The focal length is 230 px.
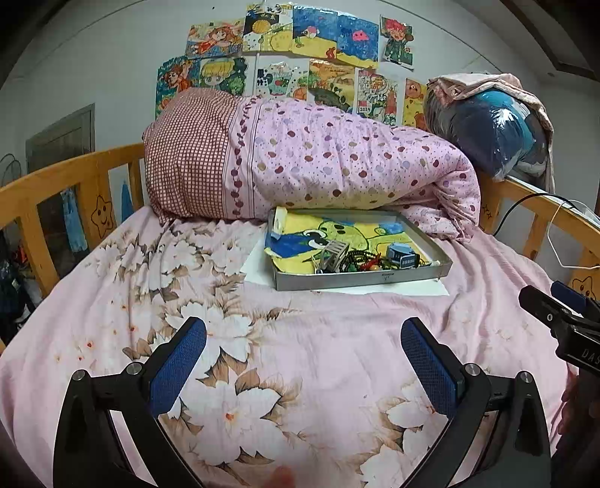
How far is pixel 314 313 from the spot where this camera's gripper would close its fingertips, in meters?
0.186

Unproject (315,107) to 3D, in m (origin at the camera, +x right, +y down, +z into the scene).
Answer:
(0.043, -0.423, 0.572)

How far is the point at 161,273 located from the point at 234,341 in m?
0.190

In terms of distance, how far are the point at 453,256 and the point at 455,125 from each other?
46.2 cm

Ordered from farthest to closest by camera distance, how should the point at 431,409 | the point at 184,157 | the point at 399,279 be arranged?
the point at 184,157, the point at 399,279, the point at 431,409

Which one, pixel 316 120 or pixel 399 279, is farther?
pixel 316 120

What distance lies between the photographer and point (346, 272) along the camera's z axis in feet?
1.258

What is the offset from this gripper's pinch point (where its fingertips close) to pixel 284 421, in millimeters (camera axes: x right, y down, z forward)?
(-15, 118, 38)

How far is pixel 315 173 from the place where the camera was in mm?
478

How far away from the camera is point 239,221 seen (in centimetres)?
53.6

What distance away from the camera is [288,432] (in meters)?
0.159

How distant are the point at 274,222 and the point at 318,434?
432 millimetres

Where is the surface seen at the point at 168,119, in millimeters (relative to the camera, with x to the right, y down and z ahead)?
(-359, -362, 470)

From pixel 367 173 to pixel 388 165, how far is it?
0.183 ft

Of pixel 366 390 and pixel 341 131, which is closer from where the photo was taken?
pixel 366 390

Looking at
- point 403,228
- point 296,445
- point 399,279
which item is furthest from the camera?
point 403,228

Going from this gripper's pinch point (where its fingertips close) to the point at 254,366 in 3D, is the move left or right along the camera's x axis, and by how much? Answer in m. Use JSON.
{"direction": "left", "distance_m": 0.049}

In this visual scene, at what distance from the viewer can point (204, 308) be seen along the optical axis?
0.967ft

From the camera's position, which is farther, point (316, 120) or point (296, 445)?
point (316, 120)

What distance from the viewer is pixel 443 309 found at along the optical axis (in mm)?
318

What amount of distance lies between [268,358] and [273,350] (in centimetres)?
1.4

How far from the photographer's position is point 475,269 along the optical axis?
39.8 cm

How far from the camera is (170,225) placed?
49.7 cm

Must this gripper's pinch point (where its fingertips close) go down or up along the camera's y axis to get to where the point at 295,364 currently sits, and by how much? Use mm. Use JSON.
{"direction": "down", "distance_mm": 86}

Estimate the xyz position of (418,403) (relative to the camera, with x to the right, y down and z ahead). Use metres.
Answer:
(0.122, 0.157, 0.179)

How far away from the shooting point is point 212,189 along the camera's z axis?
47.6 centimetres

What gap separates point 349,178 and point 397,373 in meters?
0.397
